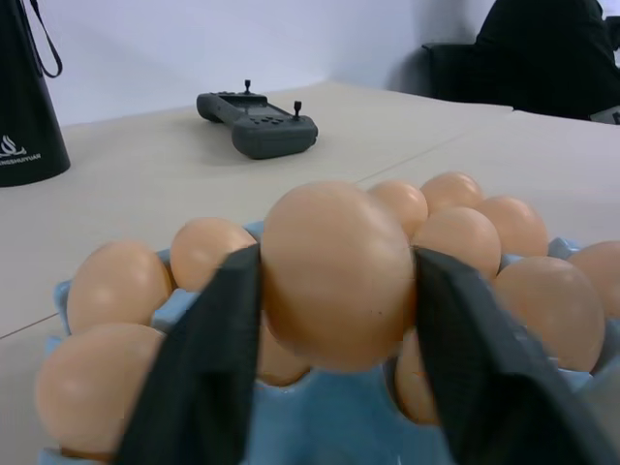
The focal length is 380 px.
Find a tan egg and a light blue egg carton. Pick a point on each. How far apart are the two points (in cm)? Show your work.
Tan egg: pixel (336, 259), depth: about 8.5 cm
Light blue egg carton: pixel (295, 425), depth: about 11.3 cm
Offset in the image plane: about 5.3 cm
Depth offset = 11.3 - 8.5 = 2.8 cm
Straight-line distance = sqrt(offset in the image plane^2 + depth offset^2) = sqrt(5.3^2 + 2.8^2) = 6.0 cm
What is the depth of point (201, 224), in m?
0.173
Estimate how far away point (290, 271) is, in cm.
8.8
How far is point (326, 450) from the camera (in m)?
0.114
